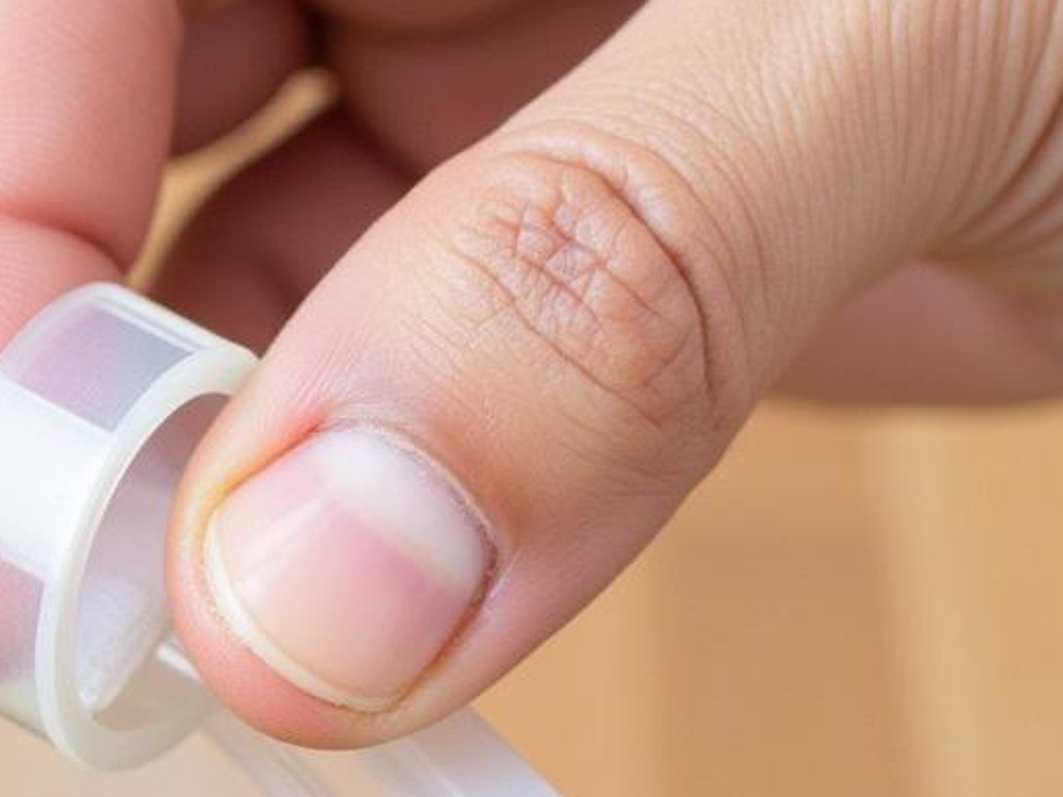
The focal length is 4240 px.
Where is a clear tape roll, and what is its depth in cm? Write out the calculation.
Location: (75, 526)
Opposite edges: (40, 734), (108, 287)
Size in pixels = sqrt((108 - 40)**2 + (734 - 287)**2) = 452 px
Real size ~ 2.6 cm
Distance = focal length * real size / size in pixels = 4240 * 2.6 / 452 = 24.4 cm
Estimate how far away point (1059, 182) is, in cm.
28.5
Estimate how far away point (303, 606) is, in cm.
23.8
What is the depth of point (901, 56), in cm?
25.7
